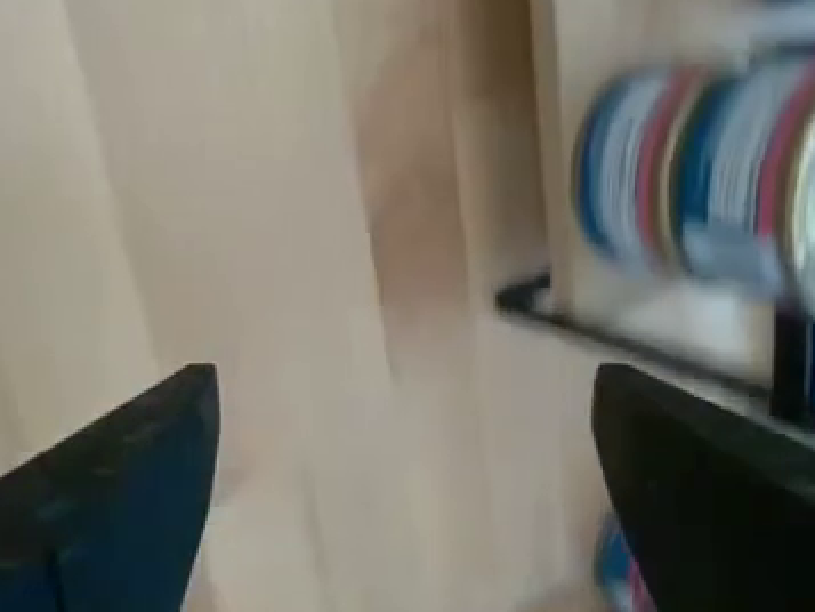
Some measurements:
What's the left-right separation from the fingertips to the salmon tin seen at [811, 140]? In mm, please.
Right by 139 millimetres.
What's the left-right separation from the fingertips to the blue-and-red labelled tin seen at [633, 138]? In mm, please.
Right by 97 millimetres.
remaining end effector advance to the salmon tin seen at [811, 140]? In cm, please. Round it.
14 centimetres.
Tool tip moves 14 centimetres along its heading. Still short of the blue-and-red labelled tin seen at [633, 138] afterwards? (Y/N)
Y.
